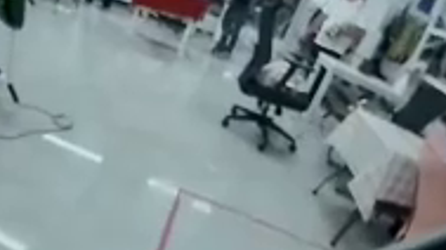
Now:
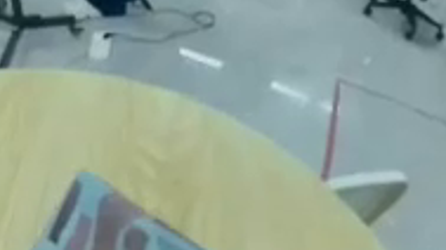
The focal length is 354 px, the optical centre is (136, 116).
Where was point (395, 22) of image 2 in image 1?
[249, 134]
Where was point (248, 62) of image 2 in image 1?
[95, 166]
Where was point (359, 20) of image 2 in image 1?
[216, 130]
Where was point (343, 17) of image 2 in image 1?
[200, 127]
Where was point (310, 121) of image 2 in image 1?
[144, 228]
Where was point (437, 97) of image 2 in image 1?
[279, 206]
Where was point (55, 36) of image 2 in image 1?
out of view
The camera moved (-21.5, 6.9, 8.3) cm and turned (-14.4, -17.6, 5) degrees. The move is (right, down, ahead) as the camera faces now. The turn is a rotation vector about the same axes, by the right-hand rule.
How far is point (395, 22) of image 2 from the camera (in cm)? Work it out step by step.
Match in image 1: (249, 134)
Lens distortion: too large to triangulate
Depth by eye ≈ 231.4 cm
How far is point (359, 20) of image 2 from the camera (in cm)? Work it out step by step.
Match in image 1: (216, 130)
Lens distortion: too large to triangulate
Depth by eye ≈ 225.6 cm
